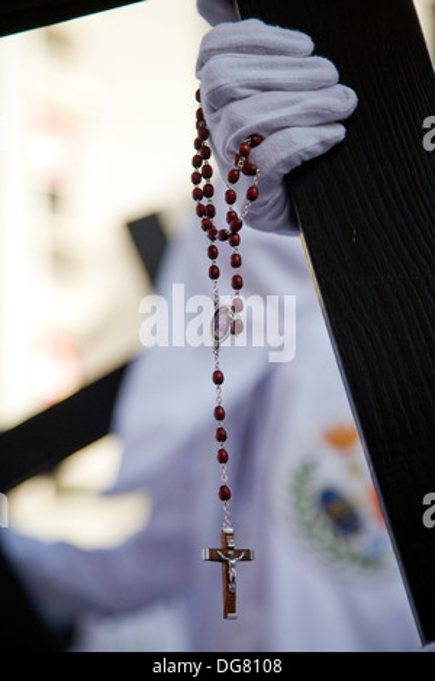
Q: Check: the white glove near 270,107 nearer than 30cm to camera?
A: No.
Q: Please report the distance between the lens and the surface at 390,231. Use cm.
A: 47.8
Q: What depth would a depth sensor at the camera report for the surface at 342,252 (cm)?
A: 47.8
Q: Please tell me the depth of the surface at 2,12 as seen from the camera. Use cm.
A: 54.0
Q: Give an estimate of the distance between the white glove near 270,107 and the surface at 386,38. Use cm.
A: 6.1
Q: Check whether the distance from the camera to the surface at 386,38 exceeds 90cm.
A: No.
